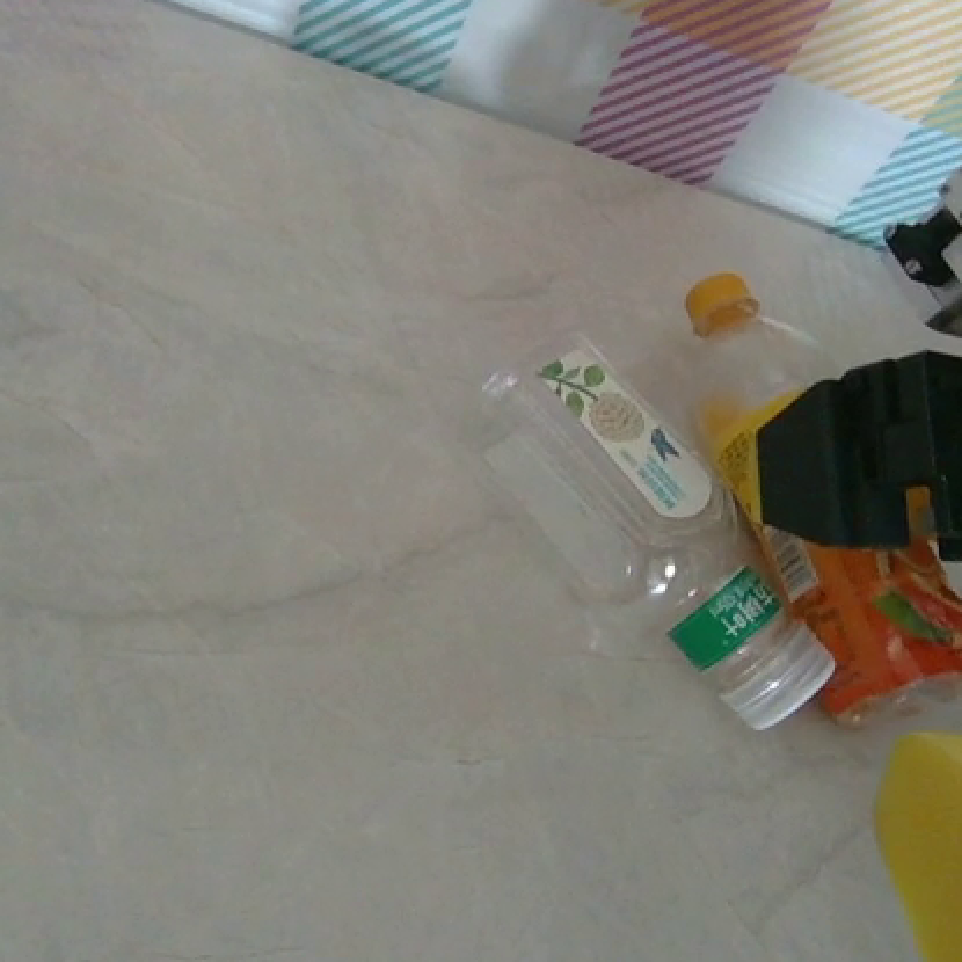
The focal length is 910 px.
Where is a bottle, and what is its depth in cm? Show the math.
Location: (620, 494)
Edge pixels: (520, 366), (783, 717)
Span in pixels = sqrt((783 - 520)^2 + (717 - 366)^2) = 439 px
True span ≈ 15.8 cm
Distance = focal length * true span / span in pixels = 910 * 15.8 / 439 = 32.8 cm
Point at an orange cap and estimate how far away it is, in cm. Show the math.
Location: (717, 300)
Edge pixels: (688, 317), (746, 288)
Span in pixels = sqrt((746 - 688)^2 + (317 - 288)^2) = 65 px
True span ≈ 2.9 cm
Distance = focal length * true span / span in pixels = 910 * 2.9 / 65 = 40.6 cm
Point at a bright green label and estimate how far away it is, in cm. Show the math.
Location: (742, 606)
Edge pixels: (687, 654), (766, 585)
Span in pixels = sqrt((766 - 687)^2 + (654 - 585)^2) = 105 px
True span ≈ 3.8 cm
Distance = focal length * true span / span in pixels = 910 * 3.8 / 105 = 32.9 cm
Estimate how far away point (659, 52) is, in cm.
49.7
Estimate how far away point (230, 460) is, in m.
0.349
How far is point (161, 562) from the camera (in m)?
0.318
